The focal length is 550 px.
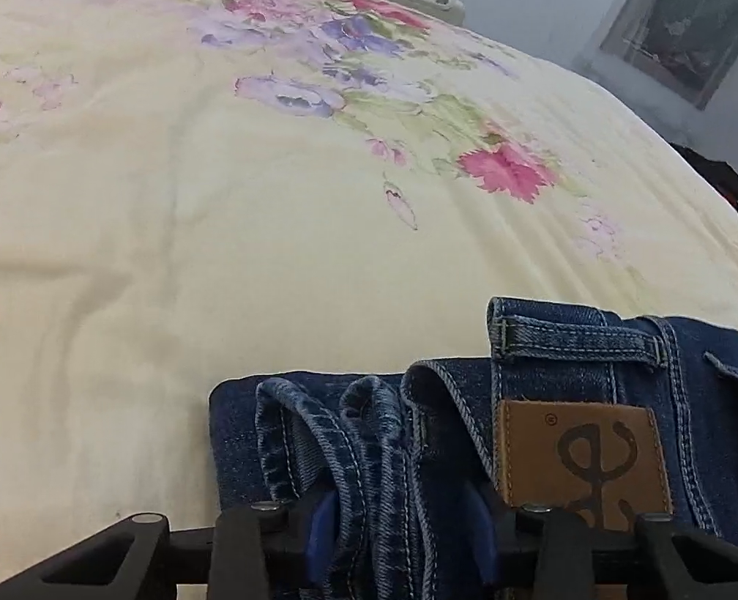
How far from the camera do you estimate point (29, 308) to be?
16.9cm

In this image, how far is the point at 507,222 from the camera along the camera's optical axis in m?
0.335

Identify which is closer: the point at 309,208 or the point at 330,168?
the point at 309,208

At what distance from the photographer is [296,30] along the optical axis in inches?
19.52

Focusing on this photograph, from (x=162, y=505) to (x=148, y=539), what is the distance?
64 millimetres

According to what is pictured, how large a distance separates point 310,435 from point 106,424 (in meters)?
0.067

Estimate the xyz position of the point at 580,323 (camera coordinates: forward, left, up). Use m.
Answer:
(0.166, -0.068, -0.007)

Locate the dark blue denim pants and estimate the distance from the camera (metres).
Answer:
(561, 424), 0.141 metres

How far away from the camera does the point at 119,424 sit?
15.4cm

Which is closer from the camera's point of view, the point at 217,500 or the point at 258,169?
the point at 217,500

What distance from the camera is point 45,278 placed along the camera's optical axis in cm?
18.1

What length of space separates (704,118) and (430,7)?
1781 millimetres

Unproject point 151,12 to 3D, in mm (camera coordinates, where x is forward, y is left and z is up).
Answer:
(422, 200, 266)

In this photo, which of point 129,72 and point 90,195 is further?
point 129,72

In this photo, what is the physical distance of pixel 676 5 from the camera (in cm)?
198.7

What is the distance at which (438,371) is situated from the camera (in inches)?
6.02

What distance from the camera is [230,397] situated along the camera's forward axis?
0.536ft

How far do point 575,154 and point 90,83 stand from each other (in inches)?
16.89
